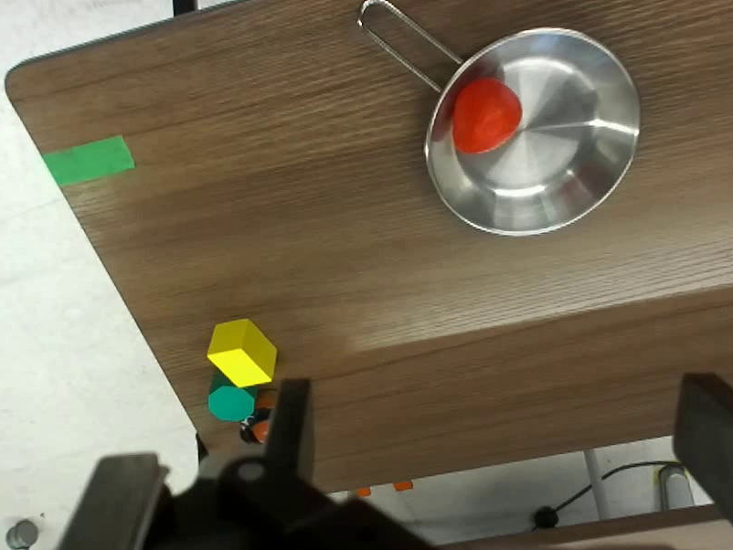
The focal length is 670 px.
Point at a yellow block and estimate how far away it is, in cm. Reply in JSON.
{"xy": [241, 353], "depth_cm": 51.0}
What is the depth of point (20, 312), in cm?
131.7
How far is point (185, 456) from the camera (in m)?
1.59
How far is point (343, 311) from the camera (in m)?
0.53
